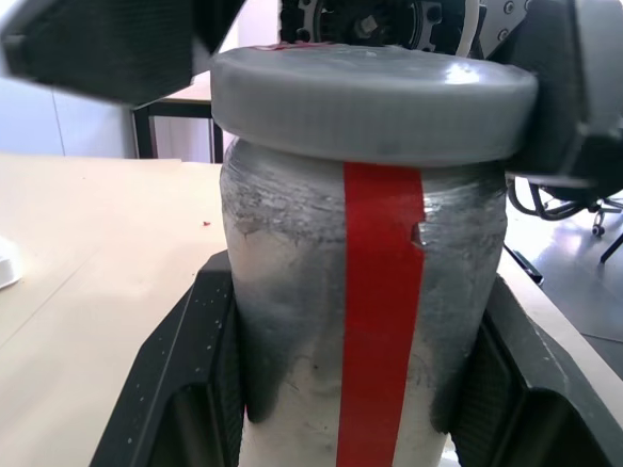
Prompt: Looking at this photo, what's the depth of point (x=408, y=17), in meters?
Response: 0.114 m.

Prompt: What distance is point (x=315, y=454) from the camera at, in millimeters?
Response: 73 mm.

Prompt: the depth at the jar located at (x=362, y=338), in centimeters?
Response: 6.1 cm.

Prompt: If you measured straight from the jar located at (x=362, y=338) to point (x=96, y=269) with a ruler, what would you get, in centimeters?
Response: 35.8 cm.

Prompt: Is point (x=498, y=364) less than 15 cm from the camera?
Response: Yes.

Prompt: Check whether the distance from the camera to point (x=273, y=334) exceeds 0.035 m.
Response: Yes.

